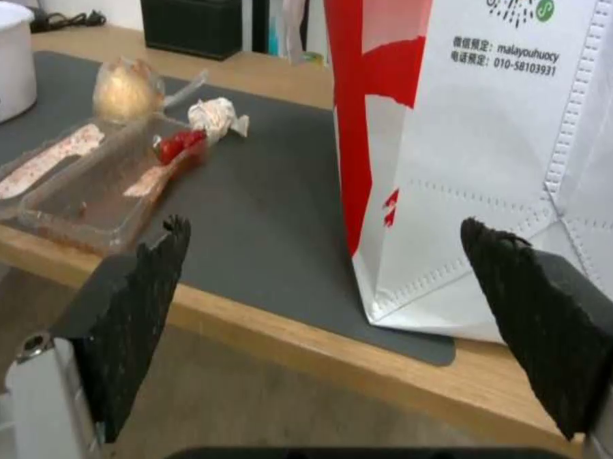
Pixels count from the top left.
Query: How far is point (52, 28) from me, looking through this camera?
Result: 810 mm
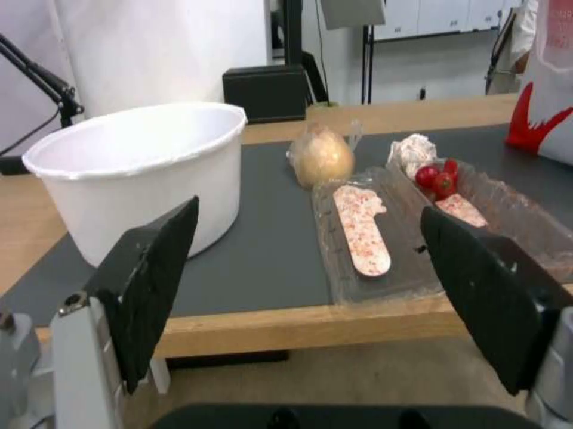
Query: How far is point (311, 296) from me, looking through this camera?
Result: 264 mm
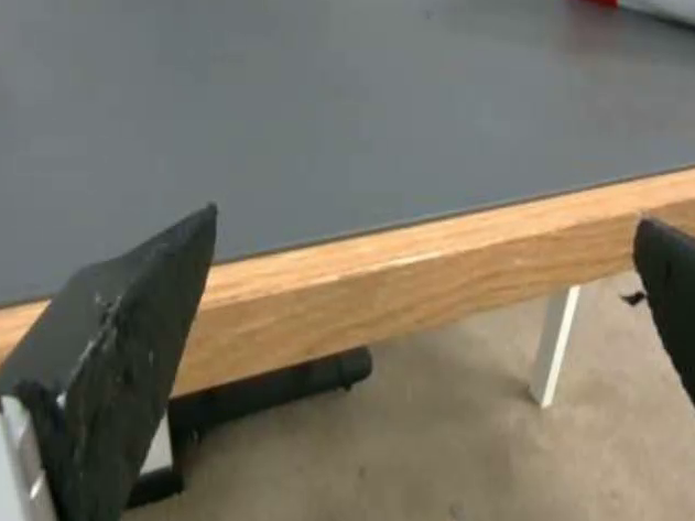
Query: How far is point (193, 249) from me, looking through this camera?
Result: 117 mm
